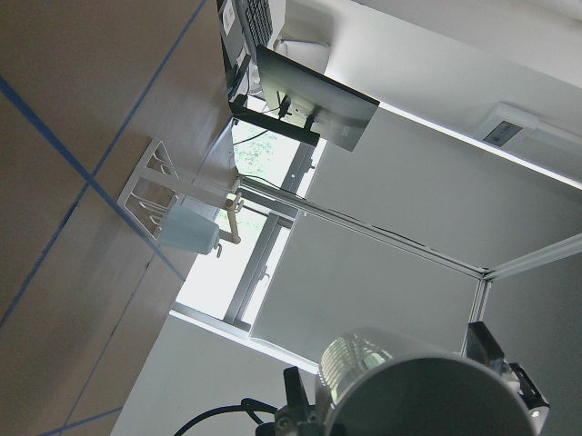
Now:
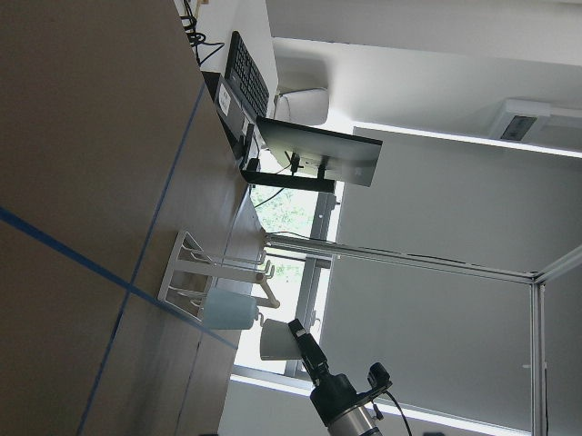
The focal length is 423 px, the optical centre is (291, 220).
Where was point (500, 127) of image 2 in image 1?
[486, 129]
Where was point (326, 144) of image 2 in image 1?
[322, 93]
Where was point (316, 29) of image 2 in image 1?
out of view
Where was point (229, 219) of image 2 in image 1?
[206, 145]
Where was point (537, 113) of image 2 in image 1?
[524, 124]
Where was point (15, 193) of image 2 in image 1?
out of view
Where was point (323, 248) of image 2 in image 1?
[291, 201]
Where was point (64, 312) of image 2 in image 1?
[14, 181]
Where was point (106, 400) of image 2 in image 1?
[43, 290]
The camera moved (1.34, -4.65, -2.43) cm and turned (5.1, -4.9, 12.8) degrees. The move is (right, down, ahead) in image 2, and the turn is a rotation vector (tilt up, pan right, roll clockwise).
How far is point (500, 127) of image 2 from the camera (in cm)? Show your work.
Same point in image 1: (486, 129)
Lens distortion: small
Corrected for the turn = (486, 129) rotated by (-5.1, 4.9, -12.8) degrees = (505, 119)
Shift in y = 119 - 127 = -8 px, too small to triangulate
Estimated depth ≈ 251.3 cm
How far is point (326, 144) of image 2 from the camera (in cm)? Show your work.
Same point in image 1: (322, 93)
Lens distortion: small
Corrected for the turn = (322, 93) rotated by (-5.1, 4.9, -12.8) degrees = (333, 124)
Shift in y = 124 - 144 = -20 px
Pixels from centre = 124 - 220 = -96 px
Depth = (focal length · move down - pixels from centre · move ahead) / shift = (423 · (-4.65) - (-96) · (-2.43)) / (-20) = (-1966.95 - 233.28) / (-20) = -2200.23 / (-20) = 110.0 cm
